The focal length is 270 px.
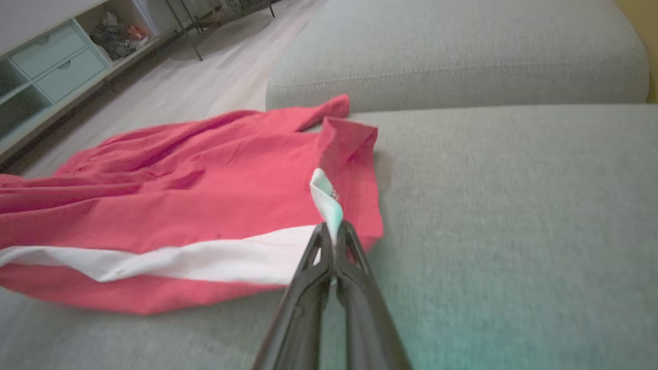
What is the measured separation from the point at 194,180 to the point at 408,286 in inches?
7.68

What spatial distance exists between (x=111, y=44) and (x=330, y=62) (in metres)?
2.33

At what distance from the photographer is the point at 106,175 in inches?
9.56

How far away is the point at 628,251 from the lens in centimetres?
11.2

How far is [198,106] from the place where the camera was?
137.7 centimetres

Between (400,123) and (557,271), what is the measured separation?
155mm

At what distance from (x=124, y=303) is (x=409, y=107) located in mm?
382

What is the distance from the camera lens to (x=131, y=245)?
176 mm

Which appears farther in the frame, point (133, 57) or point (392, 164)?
point (133, 57)

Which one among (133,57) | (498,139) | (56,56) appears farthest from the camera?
(133,57)

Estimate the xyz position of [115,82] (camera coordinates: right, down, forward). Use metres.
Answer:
(-1.703, -0.817, 2.160)

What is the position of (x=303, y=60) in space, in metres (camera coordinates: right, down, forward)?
(-0.042, -0.207, 0.465)

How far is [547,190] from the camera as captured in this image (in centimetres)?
14.6

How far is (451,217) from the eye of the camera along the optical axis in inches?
5.84

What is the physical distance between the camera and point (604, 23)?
1.088ft

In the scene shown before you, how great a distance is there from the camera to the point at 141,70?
86.59 inches

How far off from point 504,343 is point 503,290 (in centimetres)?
2.3

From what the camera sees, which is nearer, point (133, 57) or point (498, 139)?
point (498, 139)

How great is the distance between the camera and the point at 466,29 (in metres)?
0.37

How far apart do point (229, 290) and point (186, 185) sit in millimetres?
130

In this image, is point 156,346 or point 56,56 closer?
point 156,346

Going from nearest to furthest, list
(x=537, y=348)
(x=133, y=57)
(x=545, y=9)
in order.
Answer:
1. (x=537, y=348)
2. (x=545, y=9)
3. (x=133, y=57)

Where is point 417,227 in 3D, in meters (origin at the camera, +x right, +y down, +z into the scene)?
(0.050, 0.024, 0.149)
